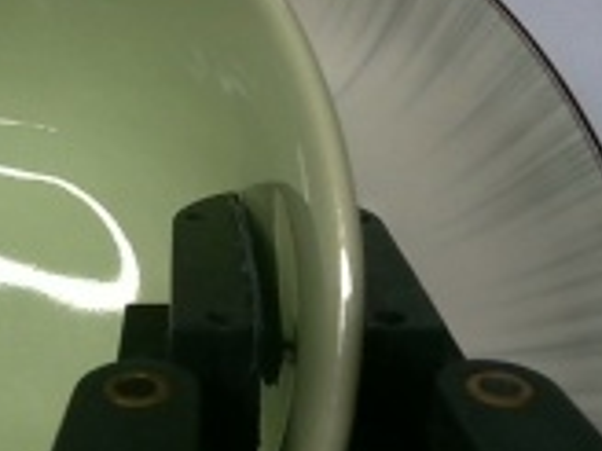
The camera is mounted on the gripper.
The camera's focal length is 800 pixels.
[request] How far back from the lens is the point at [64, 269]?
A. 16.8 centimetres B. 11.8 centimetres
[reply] B. 11.8 centimetres
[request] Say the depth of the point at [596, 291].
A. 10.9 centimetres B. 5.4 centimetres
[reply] A. 10.9 centimetres
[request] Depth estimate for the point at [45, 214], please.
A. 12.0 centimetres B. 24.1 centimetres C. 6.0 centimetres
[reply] A. 12.0 centimetres
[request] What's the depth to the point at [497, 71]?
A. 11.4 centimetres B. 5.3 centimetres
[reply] A. 11.4 centimetres
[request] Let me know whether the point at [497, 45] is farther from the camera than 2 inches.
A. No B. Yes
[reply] B. Yes
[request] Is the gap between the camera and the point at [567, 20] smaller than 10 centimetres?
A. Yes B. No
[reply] B. No
